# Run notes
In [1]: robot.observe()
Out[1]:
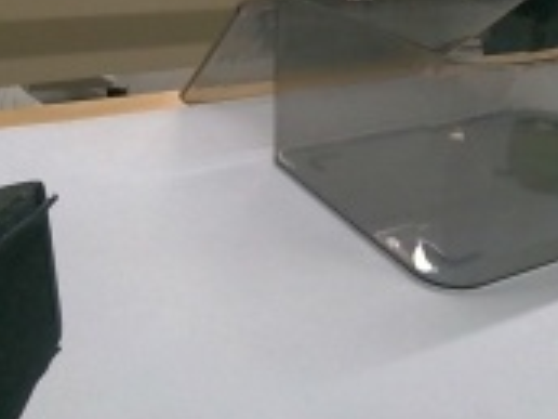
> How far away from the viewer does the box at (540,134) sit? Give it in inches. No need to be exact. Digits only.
11
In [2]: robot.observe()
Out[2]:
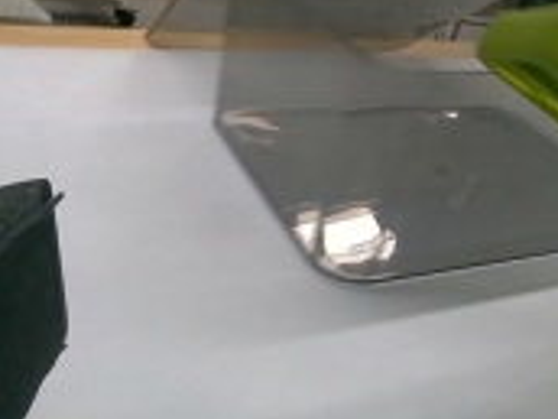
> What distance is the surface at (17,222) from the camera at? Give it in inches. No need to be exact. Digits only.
3
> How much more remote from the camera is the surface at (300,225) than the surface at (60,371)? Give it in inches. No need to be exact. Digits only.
3
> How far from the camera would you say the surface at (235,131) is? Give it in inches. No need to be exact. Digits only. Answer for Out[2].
15
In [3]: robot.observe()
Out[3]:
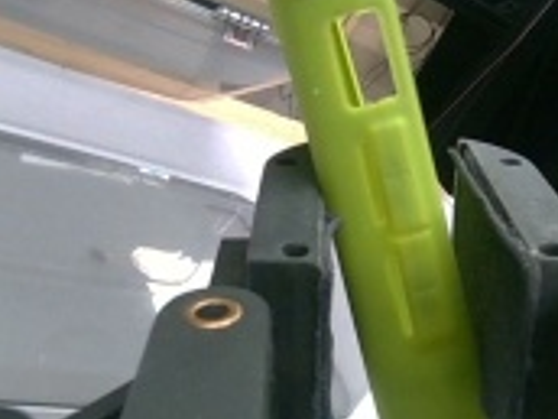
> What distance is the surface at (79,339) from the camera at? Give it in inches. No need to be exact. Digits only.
9
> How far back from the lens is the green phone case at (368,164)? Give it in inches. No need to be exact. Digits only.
4
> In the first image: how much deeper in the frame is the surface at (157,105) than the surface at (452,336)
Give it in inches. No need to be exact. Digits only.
11
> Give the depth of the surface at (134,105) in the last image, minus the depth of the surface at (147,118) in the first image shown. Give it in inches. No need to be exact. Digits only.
-3
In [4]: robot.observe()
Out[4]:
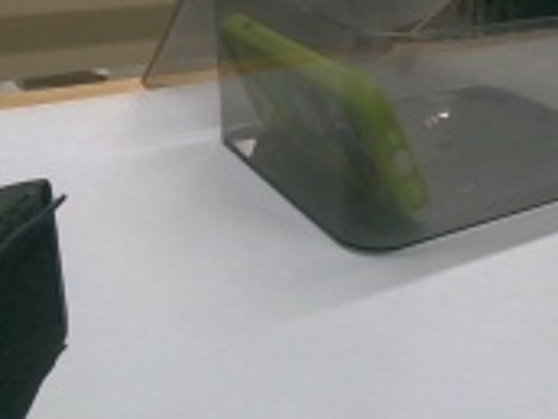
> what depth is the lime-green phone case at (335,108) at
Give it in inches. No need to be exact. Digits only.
11
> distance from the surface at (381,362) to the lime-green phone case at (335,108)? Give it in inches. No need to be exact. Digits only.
4
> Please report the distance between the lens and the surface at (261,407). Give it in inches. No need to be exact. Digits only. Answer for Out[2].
9
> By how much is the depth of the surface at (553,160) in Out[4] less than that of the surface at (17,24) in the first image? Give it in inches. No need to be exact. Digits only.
43
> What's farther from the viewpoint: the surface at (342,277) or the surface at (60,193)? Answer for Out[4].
surface at (60,193)
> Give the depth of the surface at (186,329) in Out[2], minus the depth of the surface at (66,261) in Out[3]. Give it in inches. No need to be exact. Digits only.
2
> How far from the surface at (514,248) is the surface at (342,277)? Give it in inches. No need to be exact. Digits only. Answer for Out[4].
3
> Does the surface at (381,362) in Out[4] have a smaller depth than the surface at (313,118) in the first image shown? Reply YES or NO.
YES.
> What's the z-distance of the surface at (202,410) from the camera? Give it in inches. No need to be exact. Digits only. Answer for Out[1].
9
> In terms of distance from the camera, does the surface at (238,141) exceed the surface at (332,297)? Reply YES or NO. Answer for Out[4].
YES.
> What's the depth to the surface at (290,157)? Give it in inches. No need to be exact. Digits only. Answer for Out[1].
15
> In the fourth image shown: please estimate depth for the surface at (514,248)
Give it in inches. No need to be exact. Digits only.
12
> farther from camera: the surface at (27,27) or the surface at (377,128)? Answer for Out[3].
surface at (27,27)
